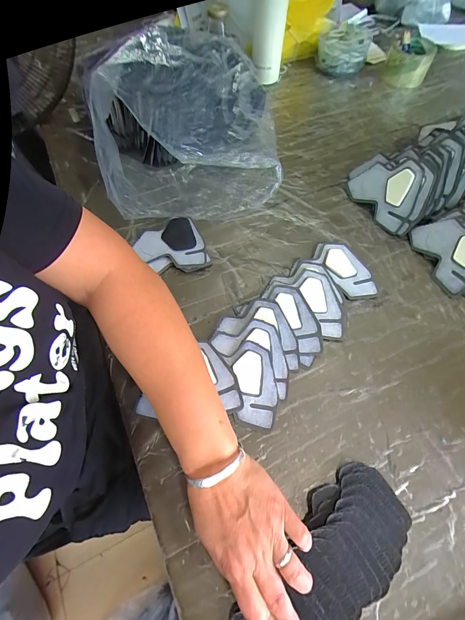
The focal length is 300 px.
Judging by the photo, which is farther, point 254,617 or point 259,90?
point 259,90

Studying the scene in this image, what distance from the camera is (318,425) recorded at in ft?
1.177

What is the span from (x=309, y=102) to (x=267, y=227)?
1.233ft

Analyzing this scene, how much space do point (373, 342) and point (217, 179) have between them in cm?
38.4

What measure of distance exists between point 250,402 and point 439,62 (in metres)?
1.005

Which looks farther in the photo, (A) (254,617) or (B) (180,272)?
(B) (180,272)

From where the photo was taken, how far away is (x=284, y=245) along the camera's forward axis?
19.30 inches

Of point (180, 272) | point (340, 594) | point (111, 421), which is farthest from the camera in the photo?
point (180, 272)

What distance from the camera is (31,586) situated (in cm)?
84.8

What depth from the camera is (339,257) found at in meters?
0.462

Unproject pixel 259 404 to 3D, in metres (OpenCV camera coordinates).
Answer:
(0.033, 0.117, 0.367)

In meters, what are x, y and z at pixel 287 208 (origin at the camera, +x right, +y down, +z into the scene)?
(0.096, -0.178, 0.520)

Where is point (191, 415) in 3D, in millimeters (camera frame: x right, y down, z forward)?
(-37, 96, 267)

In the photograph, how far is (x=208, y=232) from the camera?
0.488 meters

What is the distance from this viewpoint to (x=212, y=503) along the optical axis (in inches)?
10.27

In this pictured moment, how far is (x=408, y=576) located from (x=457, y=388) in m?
0.216

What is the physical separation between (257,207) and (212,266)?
143 mm

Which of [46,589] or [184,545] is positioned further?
[46,589]

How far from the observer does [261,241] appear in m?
0.488

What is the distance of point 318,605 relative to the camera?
269 millimetres

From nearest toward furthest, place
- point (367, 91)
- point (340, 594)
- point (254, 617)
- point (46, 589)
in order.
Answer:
point (254, 617) < point (340, 594) < point (367, 91) < point (46, 589)

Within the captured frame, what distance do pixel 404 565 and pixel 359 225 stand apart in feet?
1.498

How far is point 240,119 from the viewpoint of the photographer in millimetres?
509
